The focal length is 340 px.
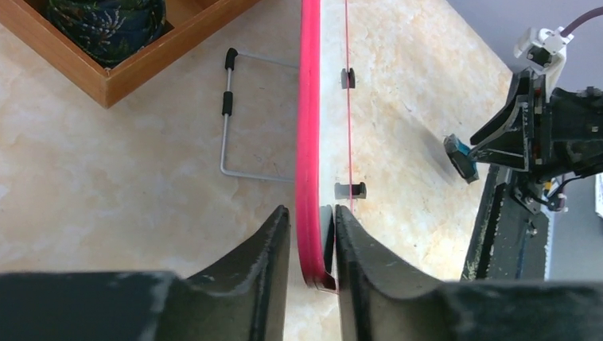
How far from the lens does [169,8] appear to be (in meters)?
0.385

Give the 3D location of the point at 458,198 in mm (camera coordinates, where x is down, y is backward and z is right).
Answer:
(42, -506, 235)

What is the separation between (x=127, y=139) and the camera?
320 millimetres

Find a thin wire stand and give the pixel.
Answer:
(223,138)

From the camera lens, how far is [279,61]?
43.5 cm

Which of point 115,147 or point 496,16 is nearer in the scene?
point 115,147

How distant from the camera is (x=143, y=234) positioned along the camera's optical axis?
298mm

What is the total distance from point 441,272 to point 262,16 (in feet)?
1.334

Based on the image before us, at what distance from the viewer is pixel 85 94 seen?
316 mm

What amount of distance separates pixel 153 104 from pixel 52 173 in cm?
10.7

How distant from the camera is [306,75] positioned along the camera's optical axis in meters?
0.107

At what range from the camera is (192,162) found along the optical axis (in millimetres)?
340

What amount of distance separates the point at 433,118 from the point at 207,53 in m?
0.357

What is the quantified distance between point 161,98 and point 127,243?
0.145 metres

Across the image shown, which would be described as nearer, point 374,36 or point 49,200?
point 49,200

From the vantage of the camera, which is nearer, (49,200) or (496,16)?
(49,200)

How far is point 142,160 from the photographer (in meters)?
0.319

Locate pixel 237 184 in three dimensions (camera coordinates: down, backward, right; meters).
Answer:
(0.014, -0.353, -0.065)
